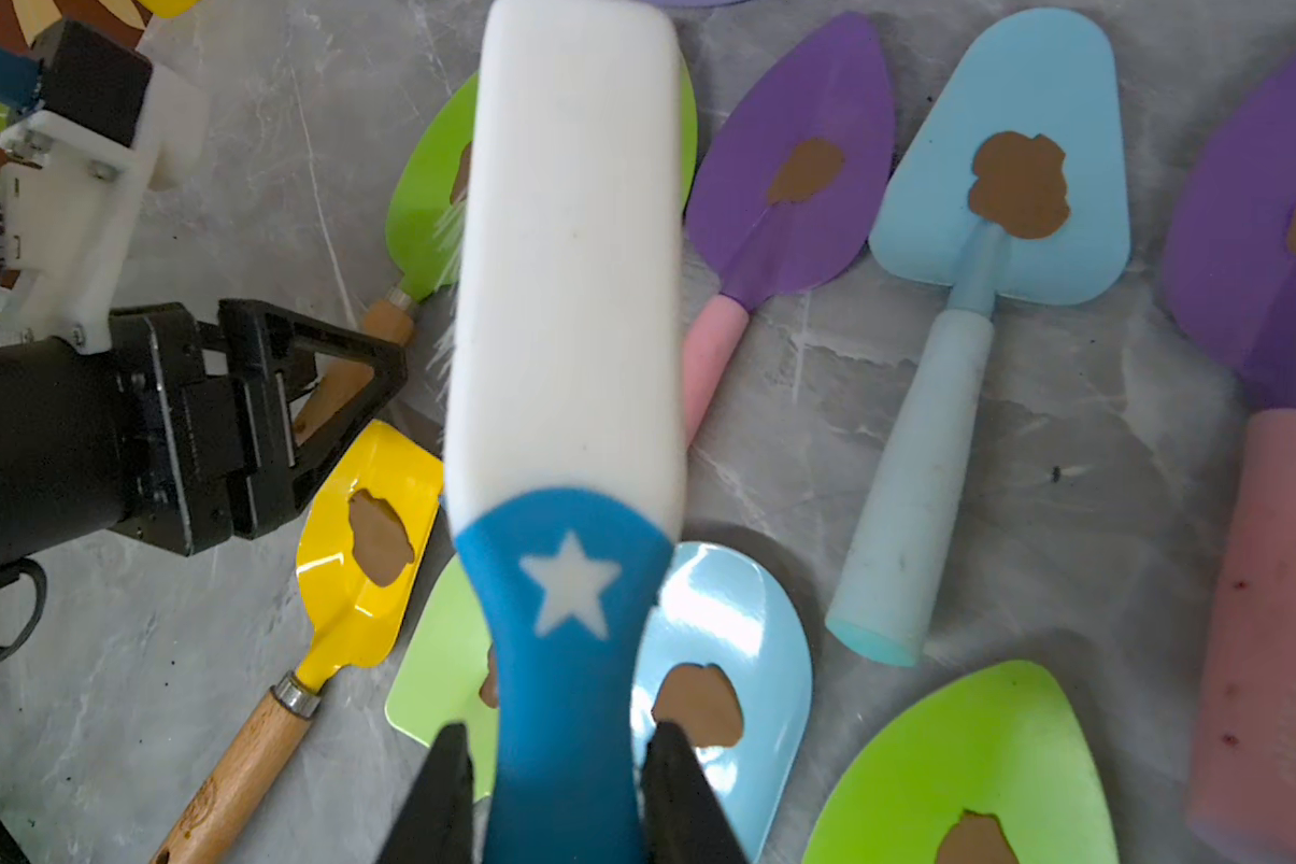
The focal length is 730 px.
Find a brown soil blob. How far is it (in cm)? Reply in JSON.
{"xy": [1022, 187], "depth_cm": 23.9}
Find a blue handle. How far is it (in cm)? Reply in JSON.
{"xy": [564, 551], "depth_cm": 8.9}
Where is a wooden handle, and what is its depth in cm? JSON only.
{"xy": [247, 770], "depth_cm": 28.8}
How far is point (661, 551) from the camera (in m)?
0.093
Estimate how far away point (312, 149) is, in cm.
42.4
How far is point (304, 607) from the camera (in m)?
0.326
